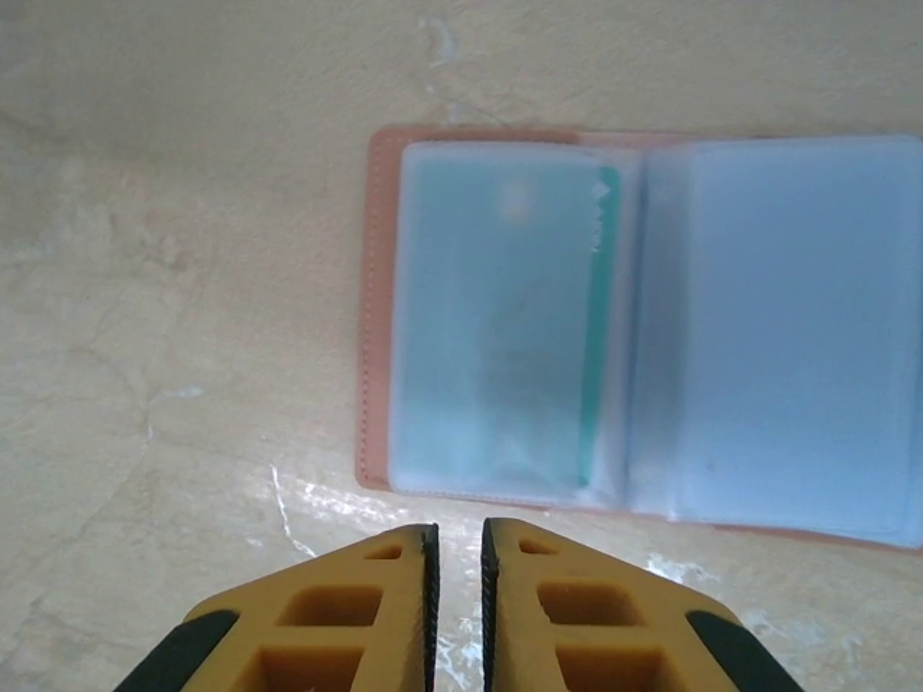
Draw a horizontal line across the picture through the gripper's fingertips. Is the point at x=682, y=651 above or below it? Below.
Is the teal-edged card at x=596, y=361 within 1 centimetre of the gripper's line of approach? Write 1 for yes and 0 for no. 0
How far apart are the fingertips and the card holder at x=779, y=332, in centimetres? 10.0 centimetres.
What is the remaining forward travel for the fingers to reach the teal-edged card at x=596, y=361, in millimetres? 65 millimetres.
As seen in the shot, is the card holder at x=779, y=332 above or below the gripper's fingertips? Above.
